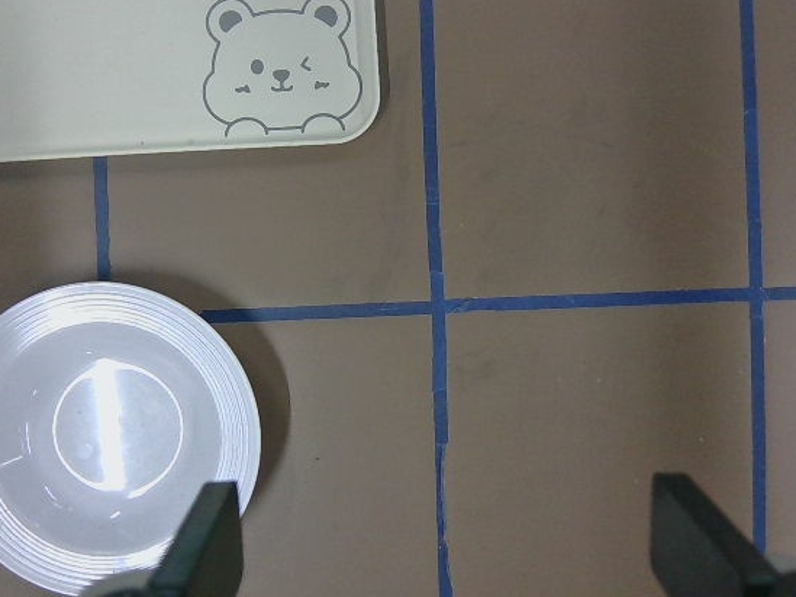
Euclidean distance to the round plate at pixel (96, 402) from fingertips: 15.9 in.
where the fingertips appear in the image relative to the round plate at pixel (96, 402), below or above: Below.
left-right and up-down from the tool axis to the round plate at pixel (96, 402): Left 9.0 in; down 3.5 in.
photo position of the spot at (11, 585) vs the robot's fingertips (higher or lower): Lower.
